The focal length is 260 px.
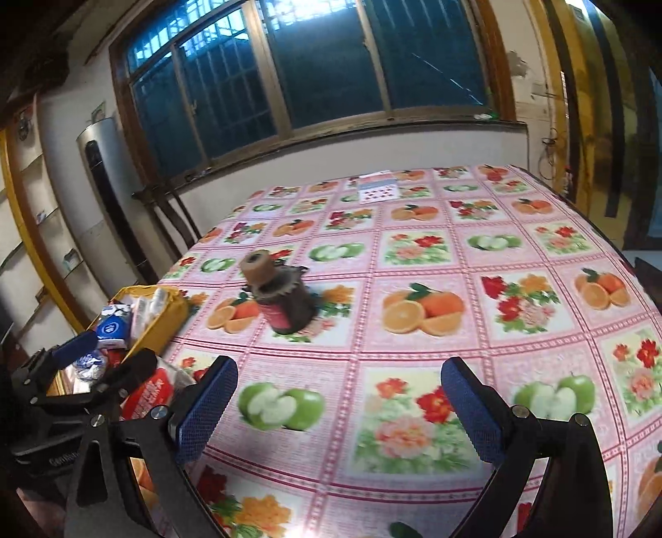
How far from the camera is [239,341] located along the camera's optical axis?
0.940 feet

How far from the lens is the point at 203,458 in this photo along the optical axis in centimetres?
16.6

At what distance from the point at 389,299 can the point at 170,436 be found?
0.26m

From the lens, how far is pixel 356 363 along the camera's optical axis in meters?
0.23

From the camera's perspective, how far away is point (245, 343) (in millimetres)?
281

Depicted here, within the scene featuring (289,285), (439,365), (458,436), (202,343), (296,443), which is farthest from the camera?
(202,343)

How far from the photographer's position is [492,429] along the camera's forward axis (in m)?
0.06

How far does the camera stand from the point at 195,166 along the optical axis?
1568 millimetres

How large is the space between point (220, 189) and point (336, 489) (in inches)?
71.71

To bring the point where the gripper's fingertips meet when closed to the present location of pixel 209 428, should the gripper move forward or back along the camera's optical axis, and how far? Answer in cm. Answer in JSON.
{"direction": "back", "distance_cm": 5.2}

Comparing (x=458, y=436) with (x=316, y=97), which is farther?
(x=316, y=97)

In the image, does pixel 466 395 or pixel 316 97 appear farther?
pixel 316 97

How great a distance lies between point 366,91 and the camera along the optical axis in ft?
3.67

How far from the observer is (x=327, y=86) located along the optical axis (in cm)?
115.0

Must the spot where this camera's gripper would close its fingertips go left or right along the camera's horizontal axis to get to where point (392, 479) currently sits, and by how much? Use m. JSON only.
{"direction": "right", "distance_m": 0.036}

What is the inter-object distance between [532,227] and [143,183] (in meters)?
2.46

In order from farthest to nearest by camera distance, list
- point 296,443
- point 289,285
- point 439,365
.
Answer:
point 289,285
point 439,365
point 296,443

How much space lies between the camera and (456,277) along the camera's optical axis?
0.29 meters

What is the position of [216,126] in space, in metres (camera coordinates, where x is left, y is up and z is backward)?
(0.891, 1.163, -1.445)

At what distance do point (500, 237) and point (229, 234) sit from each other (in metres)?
0.56

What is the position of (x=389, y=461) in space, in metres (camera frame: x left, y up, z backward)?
(-0.037, -0.126, -0.148)

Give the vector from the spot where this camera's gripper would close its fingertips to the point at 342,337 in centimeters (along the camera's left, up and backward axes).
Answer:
(-0.4, -1.7, -12.8)

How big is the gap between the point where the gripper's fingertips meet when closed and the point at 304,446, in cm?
10.3

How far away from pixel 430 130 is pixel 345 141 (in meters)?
0.47

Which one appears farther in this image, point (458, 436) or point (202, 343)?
point (202, 343)

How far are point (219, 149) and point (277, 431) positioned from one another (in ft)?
6.43

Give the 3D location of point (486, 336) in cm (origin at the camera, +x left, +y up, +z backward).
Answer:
(-14.2, -4.9, -21.1)
